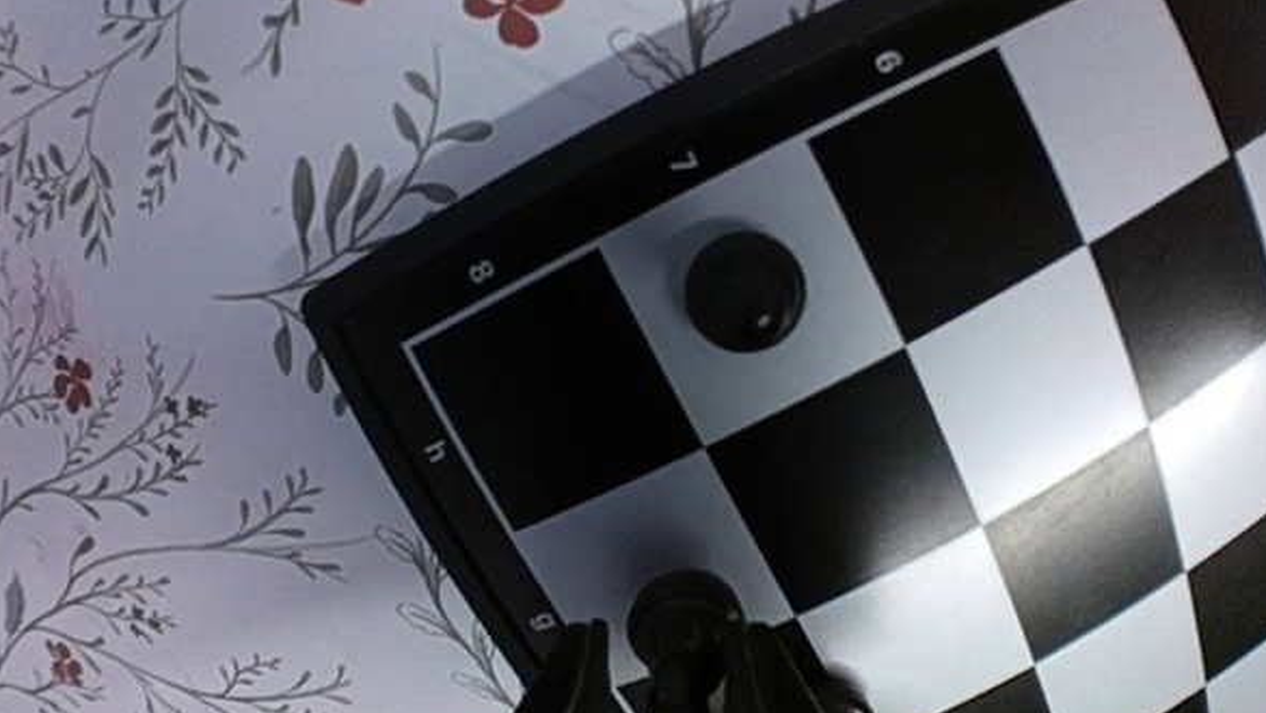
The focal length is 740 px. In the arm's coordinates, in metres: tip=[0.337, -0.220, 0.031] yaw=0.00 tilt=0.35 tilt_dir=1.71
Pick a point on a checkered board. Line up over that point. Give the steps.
Checkered board: pixel (1033, 485)
Going straight down, the gripper lands at: (668, 652)
Offset right in the picture ≈ 0.055 m
Offset up in the picture ≈ 0.019 m
Picture right, in the arm's axes = (cos(yaw), sin(yaw)) = (cos(0.00), sin(0.00)) = (1.000, 0.000)
Picture up, in the arm's axes = (-sin(yaw), cos(yaw)) = (0.000, 1.000)
Move = offset right · picture right + offset up · picture up = 0.055 · (1.000, 0.000) + 0.019 · (0.000, 1.000) = (0.055, 0.019) m
Goal = tip + move = (0.337, -0.220) + (0.055, 0.019) = (0.392, -0.201) m
Distance to move = √(0.055² + 0.019²) = 0.058 m
Lined up before moving (within 0.02 m)? 0.058 ≥ 0.02, so no
